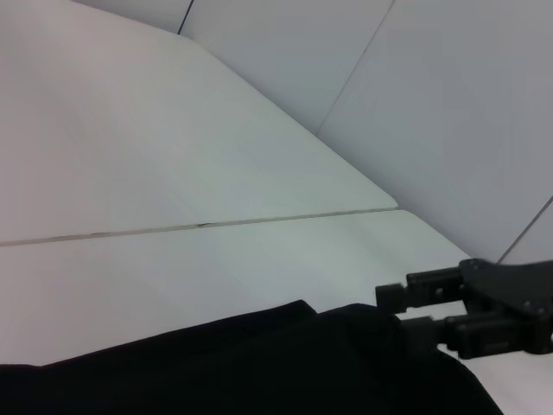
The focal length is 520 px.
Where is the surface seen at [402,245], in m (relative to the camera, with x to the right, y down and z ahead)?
(0.171, 0.045, 0.688)

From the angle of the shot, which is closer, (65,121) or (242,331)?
(242,331)

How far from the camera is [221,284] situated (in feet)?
1.328

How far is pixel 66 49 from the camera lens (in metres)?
0.661

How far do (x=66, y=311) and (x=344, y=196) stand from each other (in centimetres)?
48.5

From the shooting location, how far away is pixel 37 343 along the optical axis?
27.7 cm

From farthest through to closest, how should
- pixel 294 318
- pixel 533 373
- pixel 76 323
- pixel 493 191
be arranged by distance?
1. pixel 493 191
2. pixel 533 373
3. pixel 294 318
4. pixel 76 323

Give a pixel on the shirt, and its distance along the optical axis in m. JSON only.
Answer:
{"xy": [260, 364], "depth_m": 0.320}

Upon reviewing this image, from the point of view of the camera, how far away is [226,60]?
104.2 cm

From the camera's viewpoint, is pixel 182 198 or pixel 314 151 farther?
pixel 314 151

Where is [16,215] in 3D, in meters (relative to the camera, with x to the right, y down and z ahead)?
(-0.168, 0.003, 0.352)

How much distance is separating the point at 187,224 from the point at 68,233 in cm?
11.1

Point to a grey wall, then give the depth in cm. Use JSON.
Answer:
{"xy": [432, 104], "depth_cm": 83.4}

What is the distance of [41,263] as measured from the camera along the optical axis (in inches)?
12.91

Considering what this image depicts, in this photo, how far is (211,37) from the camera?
1056mm

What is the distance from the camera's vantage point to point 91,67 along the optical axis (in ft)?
2.147

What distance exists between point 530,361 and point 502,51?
443mm

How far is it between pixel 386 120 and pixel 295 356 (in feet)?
2.027

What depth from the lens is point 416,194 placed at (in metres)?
0.861
